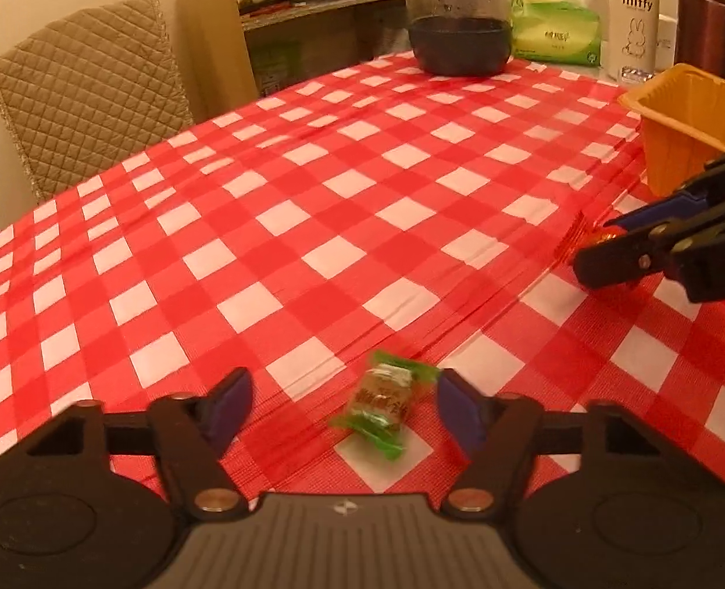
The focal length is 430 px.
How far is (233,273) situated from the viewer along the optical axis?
237 mm

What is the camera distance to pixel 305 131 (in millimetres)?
367

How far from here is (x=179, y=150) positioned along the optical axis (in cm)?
38.4

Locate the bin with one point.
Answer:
(699, 129)

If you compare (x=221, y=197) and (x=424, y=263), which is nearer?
(x=424, y=263)

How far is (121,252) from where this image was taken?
26.7cm

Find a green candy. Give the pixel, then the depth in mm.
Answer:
(385,406), 154 mm

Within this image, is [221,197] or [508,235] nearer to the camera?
[508,235]

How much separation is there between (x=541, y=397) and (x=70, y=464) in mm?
160

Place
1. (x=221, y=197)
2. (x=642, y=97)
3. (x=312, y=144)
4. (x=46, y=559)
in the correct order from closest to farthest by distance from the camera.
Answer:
(x=46, y=559) → (x=642, y=97) → (x=221, y=197) → (x=312, y=144)

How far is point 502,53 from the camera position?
0.426 metres

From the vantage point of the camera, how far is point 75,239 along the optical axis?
292 millimetres

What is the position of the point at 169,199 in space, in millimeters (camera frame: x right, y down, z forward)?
(-151, -73, 311)

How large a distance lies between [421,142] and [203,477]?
309 millimetres

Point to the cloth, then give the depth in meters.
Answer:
(298,228), 0.261 meters

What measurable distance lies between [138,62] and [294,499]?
1.018 m

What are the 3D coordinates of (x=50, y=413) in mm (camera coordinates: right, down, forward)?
(-158, 64, 175)

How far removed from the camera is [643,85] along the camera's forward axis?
23.5 cm

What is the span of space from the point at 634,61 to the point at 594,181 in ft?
0.977

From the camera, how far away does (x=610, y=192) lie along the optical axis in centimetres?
25.2
